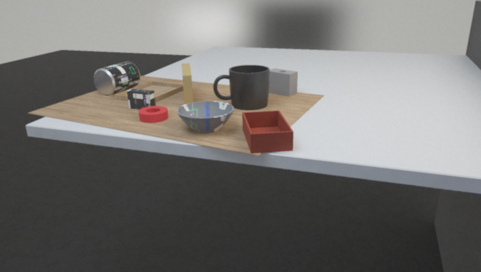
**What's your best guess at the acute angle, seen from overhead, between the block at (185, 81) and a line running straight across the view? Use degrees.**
82

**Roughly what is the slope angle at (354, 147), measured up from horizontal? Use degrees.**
0

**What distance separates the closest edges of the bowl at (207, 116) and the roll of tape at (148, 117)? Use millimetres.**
59

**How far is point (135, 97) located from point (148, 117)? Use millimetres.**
114

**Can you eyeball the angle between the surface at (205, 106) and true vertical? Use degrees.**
30

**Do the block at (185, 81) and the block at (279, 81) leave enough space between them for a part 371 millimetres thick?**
No.

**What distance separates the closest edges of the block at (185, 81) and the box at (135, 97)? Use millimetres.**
68

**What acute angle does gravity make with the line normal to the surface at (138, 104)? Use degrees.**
90

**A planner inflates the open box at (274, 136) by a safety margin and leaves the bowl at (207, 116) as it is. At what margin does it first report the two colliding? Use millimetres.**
18

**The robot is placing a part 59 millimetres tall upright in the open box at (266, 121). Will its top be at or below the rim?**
No.

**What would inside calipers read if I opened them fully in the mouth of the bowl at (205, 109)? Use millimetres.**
109

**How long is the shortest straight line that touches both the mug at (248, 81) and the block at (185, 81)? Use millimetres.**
51

